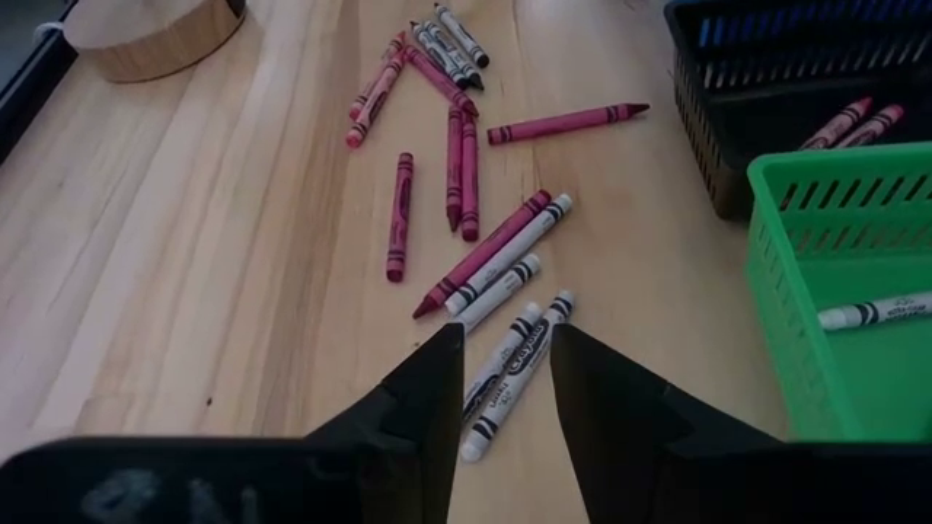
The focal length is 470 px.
> Tell me how to nudge the arm so it's aiming right at the pinkish crayon at pixel column 616, row 114. Report lengths in mm.
right 72 mm, then up 45 mm
> Distance from the jaw tips to the white crayon at pixel column 535, row 347 along the approach axis? Report lengths in mm.
78 mm
> How much do the fingers need to go left or right to get in line with the white crayon at pixel column 535, row 347? Report lengths in mm.
right 17 mm
> Horizontal alignment with the green tray at pixel column 839, row 246 requires moving which way, left or right?
right
